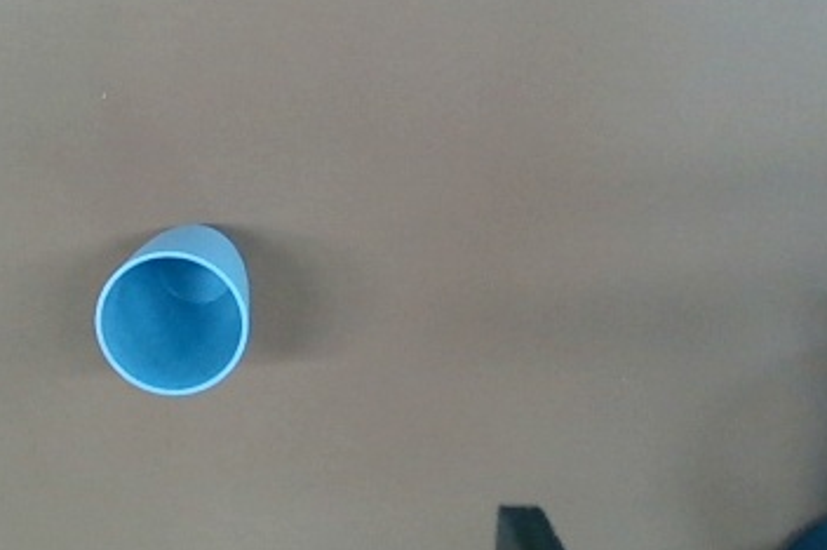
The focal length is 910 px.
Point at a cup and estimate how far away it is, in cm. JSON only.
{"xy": [175, 309], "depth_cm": 56.4}
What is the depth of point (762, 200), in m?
0.55
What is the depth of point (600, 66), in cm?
53.8
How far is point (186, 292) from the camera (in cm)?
57.3
